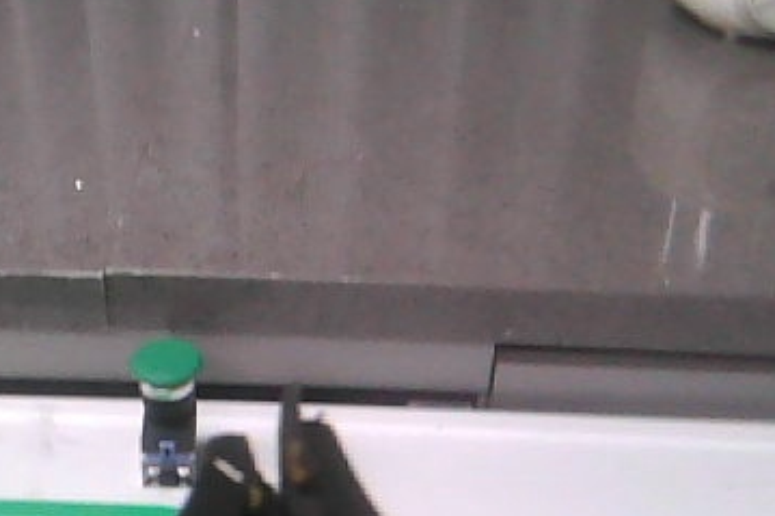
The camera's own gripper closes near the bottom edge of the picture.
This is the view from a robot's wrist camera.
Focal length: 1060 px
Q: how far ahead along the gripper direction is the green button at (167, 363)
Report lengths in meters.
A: The green button at (167, 363): 0.401 meters.
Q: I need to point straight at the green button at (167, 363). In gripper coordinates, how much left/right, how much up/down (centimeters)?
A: Go 5.2 centimeters left and 19.6 centimeters down.
